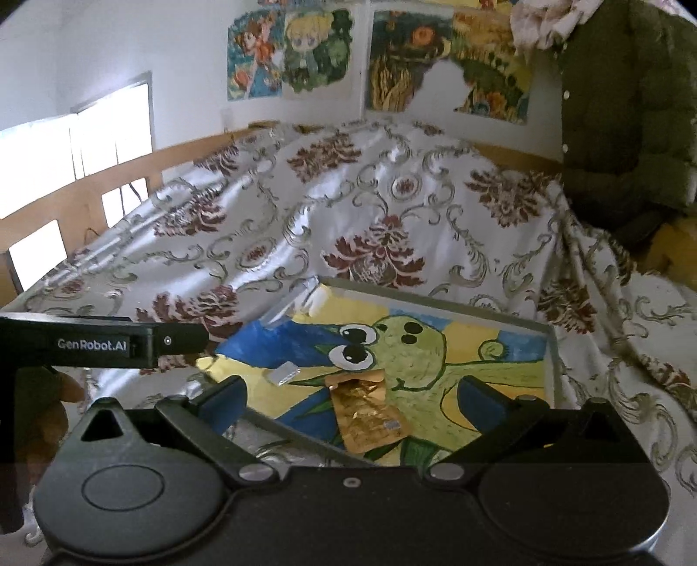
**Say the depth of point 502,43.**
It's about 27.5 in away.

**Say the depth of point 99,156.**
It's about 53.4 in away.

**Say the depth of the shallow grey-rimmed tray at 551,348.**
It's about 13.6 in away.

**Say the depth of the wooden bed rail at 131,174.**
It's about 22.5 in away.

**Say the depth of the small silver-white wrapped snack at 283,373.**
It's about 14.0 in away.

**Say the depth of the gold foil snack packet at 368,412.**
It's about 12.0 in away.

